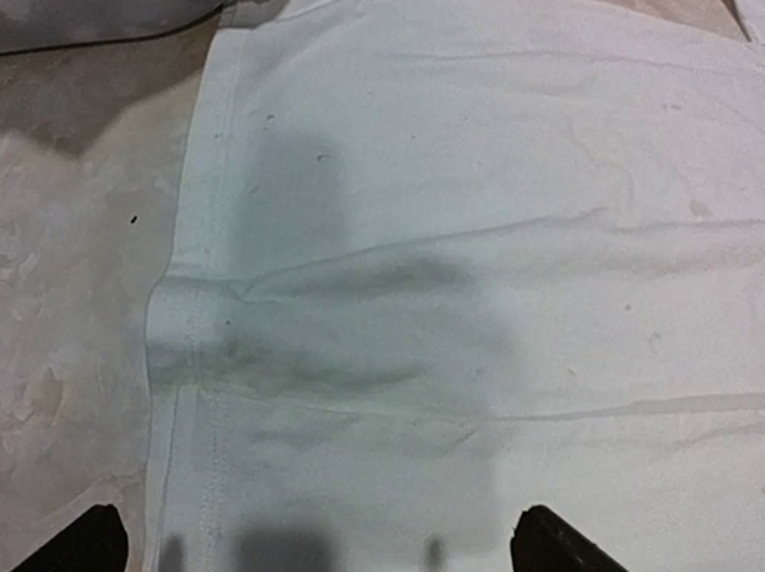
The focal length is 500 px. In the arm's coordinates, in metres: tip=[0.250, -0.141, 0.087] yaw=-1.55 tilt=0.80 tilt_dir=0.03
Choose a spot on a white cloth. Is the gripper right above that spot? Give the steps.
White cloth: at (477, 283)
Going straight down, the gripper lands at: (322, 510)
Offset right in the picture: about 0.063 m
Offset up in the picture: about 0.088 m
Picture right, in the arm's axes = (cos(yaw), sin(yaw)) = (cos(-1.55), sin(-1.55)) = (0.021, -1.000)
Picture up, in the arm's axes = (-sin(yaw), cos(yaw)) = (1.000, 0.021)
Move = offset right * picture right + offset up * picture up = 0.063 * (0.021, -1.000) + 0.088 * (1.000, 0.021) = (0.089, -0.061) m
Goal = tip + move = (0.250, -0.141) + (0.089, -0.061) = (0.339, -0.202) m
Distance to move = sqrt(0.089^2 + (-0.061)^2) = 0.108 m
Lined up (within 0.02 m)? 0.108 >= 0.02, so no
